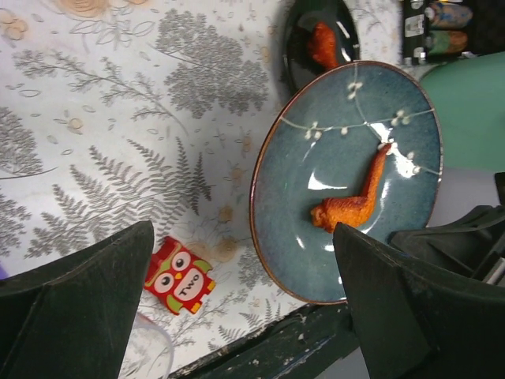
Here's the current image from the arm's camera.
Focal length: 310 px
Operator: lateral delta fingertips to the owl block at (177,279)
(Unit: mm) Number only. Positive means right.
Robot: -60
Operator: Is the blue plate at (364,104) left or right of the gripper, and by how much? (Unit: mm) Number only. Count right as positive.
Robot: 99
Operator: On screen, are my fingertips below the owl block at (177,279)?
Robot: no
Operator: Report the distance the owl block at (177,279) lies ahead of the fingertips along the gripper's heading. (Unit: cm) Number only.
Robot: 3.4
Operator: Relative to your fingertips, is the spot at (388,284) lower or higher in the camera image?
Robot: lower
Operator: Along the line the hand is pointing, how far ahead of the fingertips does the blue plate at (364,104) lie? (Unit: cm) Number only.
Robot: 14.0
